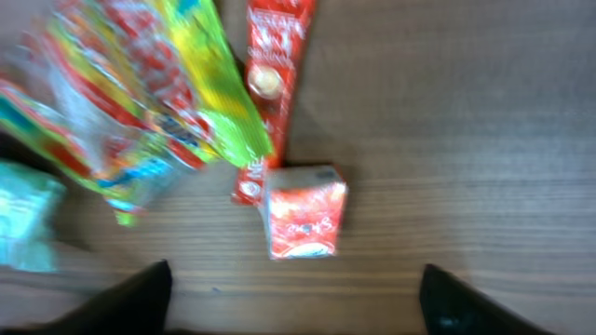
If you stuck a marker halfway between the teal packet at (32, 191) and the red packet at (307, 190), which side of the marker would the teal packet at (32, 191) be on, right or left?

left

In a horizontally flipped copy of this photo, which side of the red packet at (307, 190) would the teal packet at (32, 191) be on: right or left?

right

